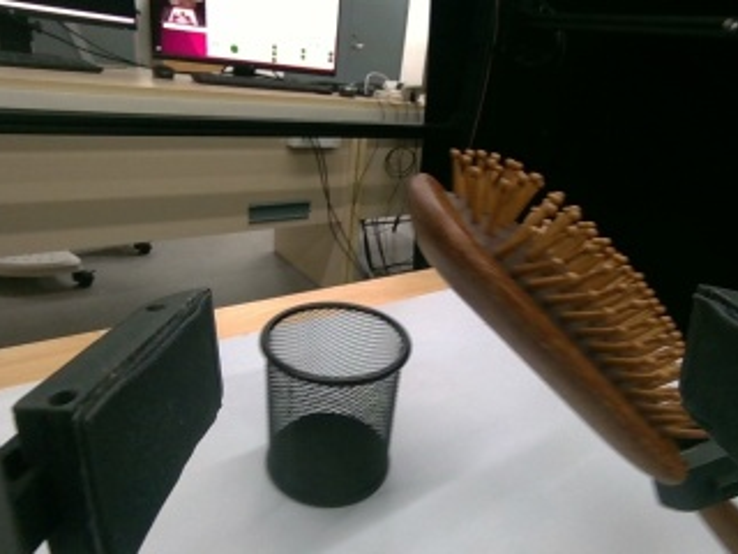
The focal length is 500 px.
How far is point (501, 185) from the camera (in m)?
0.147
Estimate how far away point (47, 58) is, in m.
1.375
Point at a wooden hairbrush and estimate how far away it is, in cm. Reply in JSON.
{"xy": [543, 275], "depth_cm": 13.9}
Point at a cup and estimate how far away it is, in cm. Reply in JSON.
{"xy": [335, 345], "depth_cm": 33.6}
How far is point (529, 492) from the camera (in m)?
0.337
